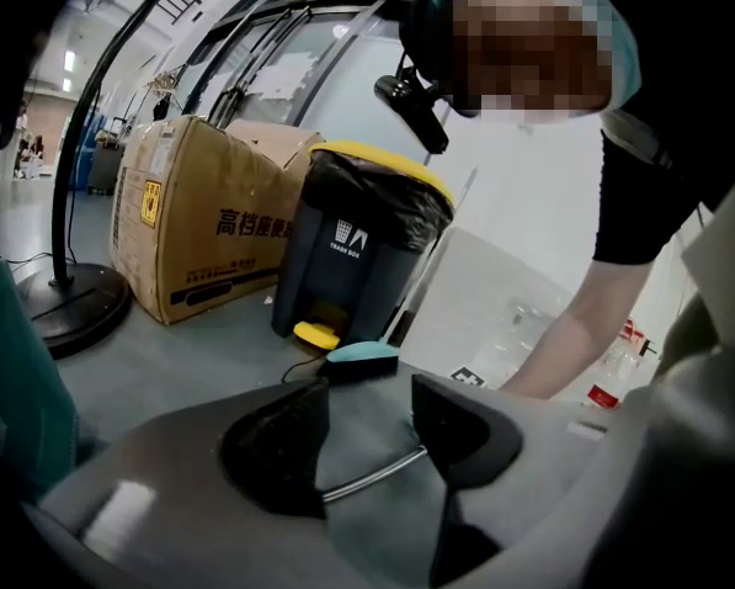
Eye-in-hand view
From where this photo was taken, how far away is the surface at (427,293)? (in cm) No need to be exact.
59 centimetres
If you measured straight from the surface at (228,329) to the dark bin at (349,254) with a ruler, what would you get? (in cm) No need to be exact.
40 centimetres
For the surface at (485,222) and the dark bin at (349,254), which is farther from the camera?
The surface at (485,222)
Which is farther out, the surface at (228,329) or the surface at (366,444)?
The surface at (228,329)
So how far is the surface at (366,444) from the surface at (427,293)? (in cm) No need to be exact.
45 centimetres
Measure the surface at (211,340) to the surface at (485,222), straight line. (in cm) No need to be exact.
104 centimetres
